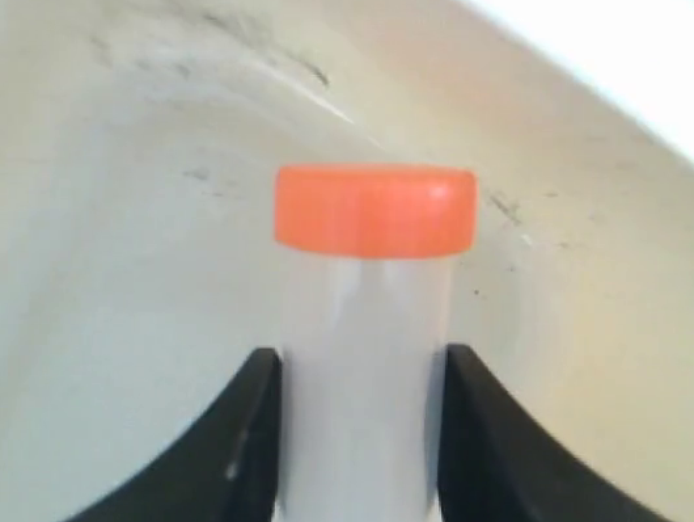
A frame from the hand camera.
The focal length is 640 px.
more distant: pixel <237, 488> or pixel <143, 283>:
Pixel <143, 283>.
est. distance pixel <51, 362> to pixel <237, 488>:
126 mm.
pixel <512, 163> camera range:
186 mm.
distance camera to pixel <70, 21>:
159 mm.
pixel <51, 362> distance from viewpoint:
180 mm.
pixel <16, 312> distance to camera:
176 mm.
